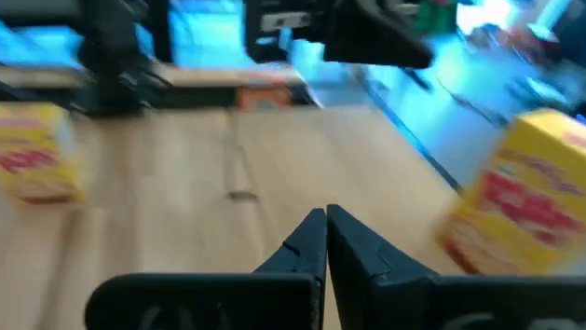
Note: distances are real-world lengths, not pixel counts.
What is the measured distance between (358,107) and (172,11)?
69.8cm

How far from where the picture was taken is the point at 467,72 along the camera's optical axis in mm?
3388

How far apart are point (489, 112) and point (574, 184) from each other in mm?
3118

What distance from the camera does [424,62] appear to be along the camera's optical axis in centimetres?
20.3

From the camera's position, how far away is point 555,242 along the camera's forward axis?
0.17m

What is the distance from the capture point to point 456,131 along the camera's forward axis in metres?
2.38

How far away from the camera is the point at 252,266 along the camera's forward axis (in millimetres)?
372

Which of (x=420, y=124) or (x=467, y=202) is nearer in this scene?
(x=467, y=202)

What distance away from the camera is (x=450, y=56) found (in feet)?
11.96

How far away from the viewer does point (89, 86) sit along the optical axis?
0.55 meters

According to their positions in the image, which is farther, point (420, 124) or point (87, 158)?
point (420, 124)

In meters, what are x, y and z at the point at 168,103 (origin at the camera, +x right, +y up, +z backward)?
(-0.239, 0.119, -0.580)

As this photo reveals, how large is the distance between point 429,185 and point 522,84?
146.94 inches

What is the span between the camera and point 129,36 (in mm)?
488

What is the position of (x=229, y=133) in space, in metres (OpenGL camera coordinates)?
(-0.117, 0.058, -0.560)

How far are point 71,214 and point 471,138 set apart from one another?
8.567 ft

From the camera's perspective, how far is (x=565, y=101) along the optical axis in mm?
2657

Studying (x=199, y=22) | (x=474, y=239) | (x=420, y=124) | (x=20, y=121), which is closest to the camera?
(x=474, y=239)

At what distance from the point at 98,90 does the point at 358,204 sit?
49.1 centimetres

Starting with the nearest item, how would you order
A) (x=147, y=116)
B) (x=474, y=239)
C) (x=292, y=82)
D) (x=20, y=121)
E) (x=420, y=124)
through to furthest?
(x=474, y=239) < (x=20, y=121) < (x=147, y=116) < (x=292, y=82) < (x=420, y=124)

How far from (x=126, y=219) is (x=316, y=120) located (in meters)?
0.28

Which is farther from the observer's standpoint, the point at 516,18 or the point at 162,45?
the point at 516,18

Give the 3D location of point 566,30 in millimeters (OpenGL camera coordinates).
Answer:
(2799, 1377, -2999)
